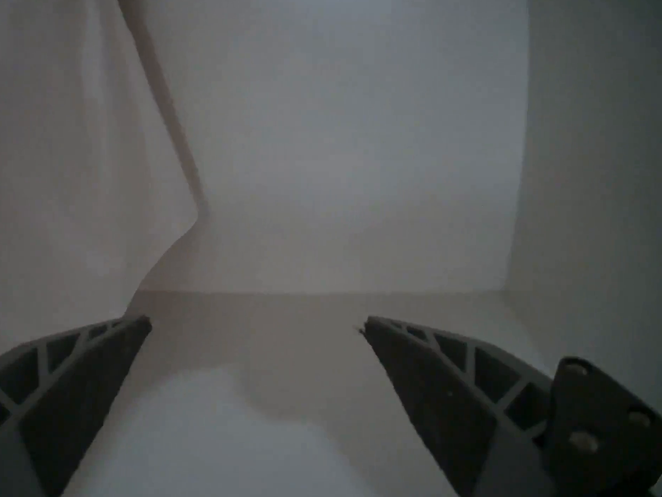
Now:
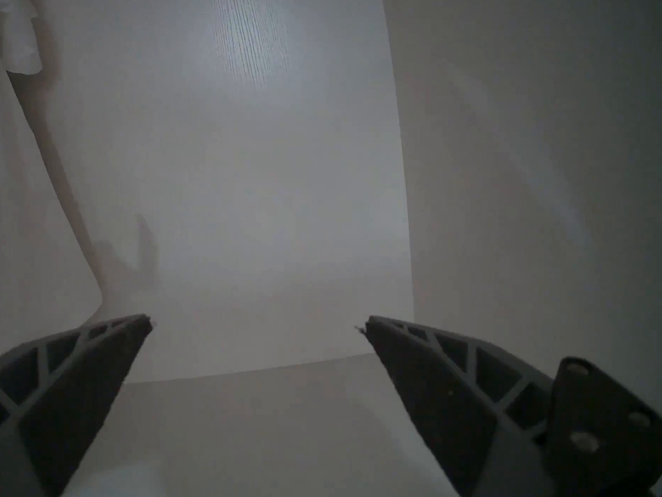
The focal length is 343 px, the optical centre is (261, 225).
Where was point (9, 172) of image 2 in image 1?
[106, 73]
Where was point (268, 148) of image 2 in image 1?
[376, 65]
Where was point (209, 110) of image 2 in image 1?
[316, 18]
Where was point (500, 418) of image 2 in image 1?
on the gripper
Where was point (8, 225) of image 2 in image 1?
[105, 128]
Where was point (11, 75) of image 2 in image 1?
out of view
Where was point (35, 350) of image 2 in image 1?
on the gripper
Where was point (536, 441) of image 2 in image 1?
on the gripper
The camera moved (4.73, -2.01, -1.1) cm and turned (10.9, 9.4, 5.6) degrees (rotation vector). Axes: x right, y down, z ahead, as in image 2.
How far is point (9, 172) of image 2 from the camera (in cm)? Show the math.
Match in image 1: (106, 73)
Lens distortion: too large to triangulate
Depth by eye ≈ 37.5 cm
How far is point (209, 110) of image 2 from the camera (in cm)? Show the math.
Match in image 1: (316, 18)
Lens distortion: too large to triangulate
Depth by eye ≈ 47.0 cm
